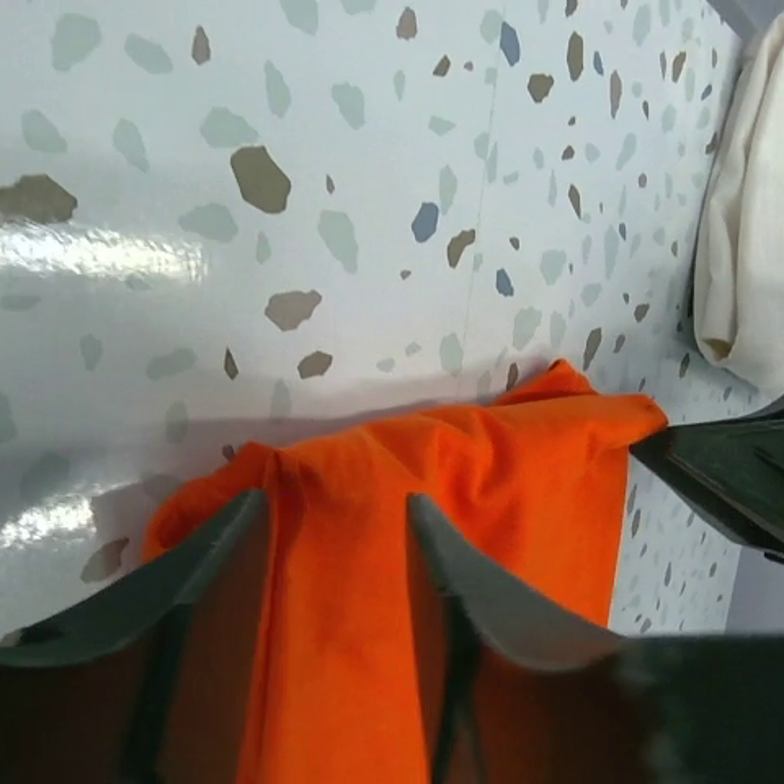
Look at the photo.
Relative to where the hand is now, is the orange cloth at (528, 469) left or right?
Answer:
right
